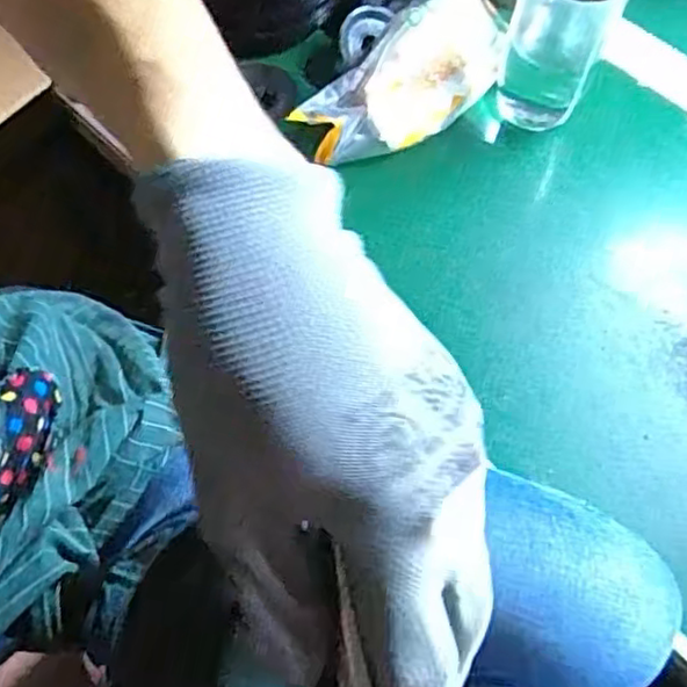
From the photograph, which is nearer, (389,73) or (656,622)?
(656,622)

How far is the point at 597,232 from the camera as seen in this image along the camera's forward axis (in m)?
0.571

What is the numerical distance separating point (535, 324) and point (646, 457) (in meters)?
0.112

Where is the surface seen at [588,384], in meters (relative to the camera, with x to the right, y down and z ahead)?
(0.167, 0.028, 0.532)

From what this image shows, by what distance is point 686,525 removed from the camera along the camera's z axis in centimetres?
50.0

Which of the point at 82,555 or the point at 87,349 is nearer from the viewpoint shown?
the point at 82,555

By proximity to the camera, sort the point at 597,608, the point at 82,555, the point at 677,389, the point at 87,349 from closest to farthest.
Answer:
the point at 597,608 < the point at 82,555 < the point at 87,349 < the point at 677,389

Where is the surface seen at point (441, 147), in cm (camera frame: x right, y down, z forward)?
(7.6, -15.1, 58.5)

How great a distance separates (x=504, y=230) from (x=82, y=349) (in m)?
0.308

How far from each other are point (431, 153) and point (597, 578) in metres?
0.333

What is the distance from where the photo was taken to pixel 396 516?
7.46 inches

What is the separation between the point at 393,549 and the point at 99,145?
52.5 cm

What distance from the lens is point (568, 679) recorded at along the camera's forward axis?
38.1cm

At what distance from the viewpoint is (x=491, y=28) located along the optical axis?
60.8cm

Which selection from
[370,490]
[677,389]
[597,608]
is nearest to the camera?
[370,490]

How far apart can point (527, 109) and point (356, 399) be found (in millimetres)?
482

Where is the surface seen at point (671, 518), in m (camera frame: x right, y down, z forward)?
(0.207, 0.110, 0.501)

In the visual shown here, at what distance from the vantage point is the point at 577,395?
20.91 inches

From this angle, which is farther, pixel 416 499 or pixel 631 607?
pixel 631 607

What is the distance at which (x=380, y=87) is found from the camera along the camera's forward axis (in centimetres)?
56.6

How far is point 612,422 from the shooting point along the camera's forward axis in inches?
20.65

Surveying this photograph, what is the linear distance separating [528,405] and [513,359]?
3.3 cm

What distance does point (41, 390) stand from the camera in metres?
0.403
